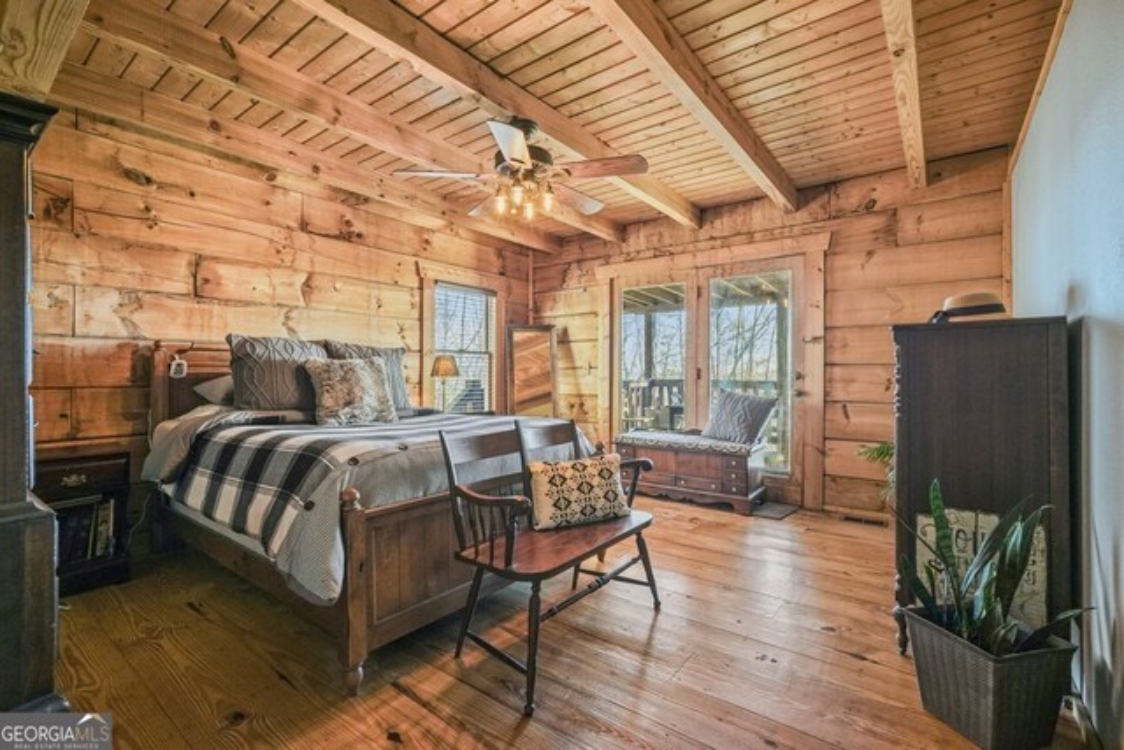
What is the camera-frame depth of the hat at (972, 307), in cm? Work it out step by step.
Edges: (928, 320), (1006, 309)
Physical size across the view ≈ 33.5 cm
Size in the image = sqrt((1006 - 928)^2 + (320 - 309)^2) = 79 px
Focal length ≈ 510 px
Distance = focal length * physical size / size in the image = 510 * 33.5 / 79 = 216.3 cm
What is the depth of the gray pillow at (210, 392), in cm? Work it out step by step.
Edges: (192, 388), (233, 388)
Physical size across the view ≈ 25.3 cm
Size in the image = 233 - 192 = 41 px
Distance = focal length * physical size / size in the image = 510 * 25.3 / 41 = 314.7 cm
